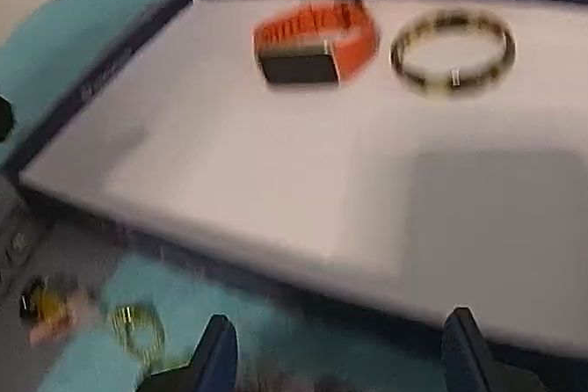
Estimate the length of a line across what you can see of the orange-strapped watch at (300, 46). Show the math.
True size ≈ 6.2 cm
Opposite edges: (256, 56), (377, 31)
Size in pixels = √((377 - 256)² + (56 - 31)²) = 124 px
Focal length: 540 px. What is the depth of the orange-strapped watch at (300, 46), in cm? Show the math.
Depth = focal length · true size / size in pixels = 540 · 6.2 / 124 = 27.0 cm
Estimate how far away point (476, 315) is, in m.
0.166
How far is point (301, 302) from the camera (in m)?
0.170
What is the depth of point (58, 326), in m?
0.206
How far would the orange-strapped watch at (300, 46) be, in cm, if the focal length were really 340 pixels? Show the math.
Depth = focal length · true size / size in pixels = 340 · 6.2 / 124 = 17.0 cm
